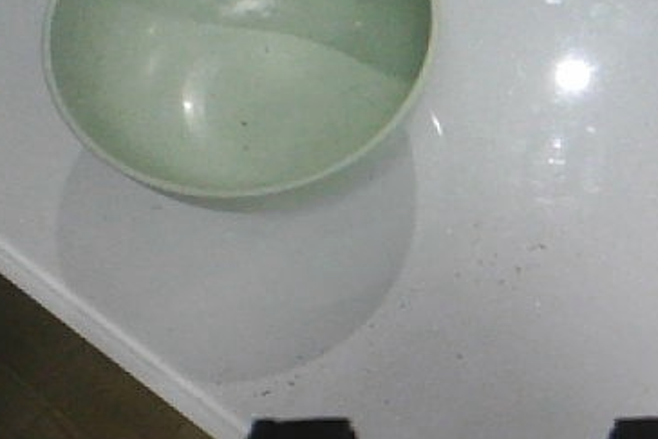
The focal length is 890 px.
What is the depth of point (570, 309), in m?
0.33
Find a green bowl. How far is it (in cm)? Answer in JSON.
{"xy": [241, 28], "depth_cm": 35.8}
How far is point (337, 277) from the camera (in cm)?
33.4
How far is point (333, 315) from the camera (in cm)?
33.0
